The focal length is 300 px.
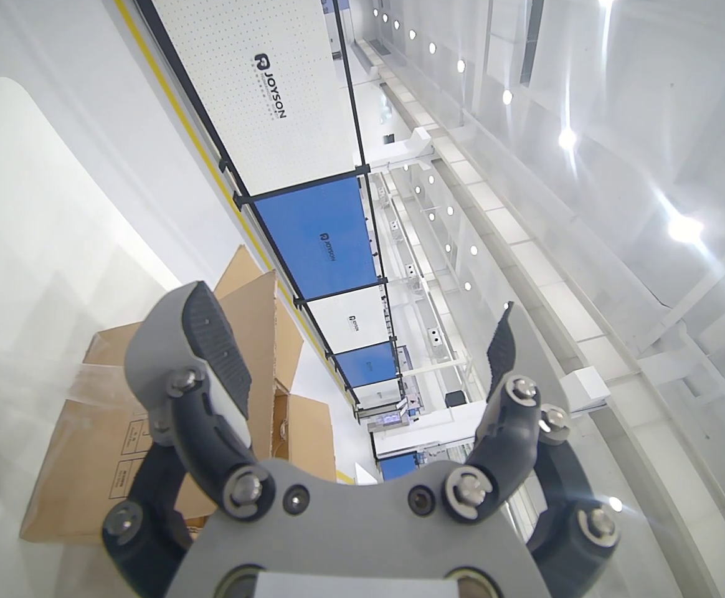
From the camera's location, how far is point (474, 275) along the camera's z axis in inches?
274.97

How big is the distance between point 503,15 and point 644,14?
243.1 centimetres

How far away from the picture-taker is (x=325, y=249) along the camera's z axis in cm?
316.3

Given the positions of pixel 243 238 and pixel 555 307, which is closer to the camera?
pixel 243 238

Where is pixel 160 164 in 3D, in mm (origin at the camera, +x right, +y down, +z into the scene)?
(-1132, -754, 1581)

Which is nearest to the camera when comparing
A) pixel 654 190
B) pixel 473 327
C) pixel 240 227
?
pixel 240 227

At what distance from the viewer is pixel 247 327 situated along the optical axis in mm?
300

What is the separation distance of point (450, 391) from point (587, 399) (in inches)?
110.43

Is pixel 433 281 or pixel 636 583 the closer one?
pixel 636 583

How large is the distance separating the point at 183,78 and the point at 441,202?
6140 millimetres

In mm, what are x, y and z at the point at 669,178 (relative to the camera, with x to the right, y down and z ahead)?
(3706, -1446, 3289)

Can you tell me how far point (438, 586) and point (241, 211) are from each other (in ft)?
9.382

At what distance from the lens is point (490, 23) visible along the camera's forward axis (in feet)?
15.927

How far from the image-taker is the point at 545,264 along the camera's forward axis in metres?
5.353

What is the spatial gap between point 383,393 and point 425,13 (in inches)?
332.94

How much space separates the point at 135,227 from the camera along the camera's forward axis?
1.316m

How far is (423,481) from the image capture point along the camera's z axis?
6.2 cm

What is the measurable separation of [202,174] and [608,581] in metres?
7.643

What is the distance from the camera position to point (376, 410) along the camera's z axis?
6110 mm

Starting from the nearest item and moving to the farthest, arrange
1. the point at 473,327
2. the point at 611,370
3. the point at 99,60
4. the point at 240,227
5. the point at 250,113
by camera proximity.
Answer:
the point at 99,60, the point at 250,113, the point at 240,227, the point at 611,370, the point at 473,327

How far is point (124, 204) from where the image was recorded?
4.176 ft

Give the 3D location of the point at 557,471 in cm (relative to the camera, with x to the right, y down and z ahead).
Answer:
(4.8, 4.3, 7.2)

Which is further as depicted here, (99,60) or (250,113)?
(250,113)
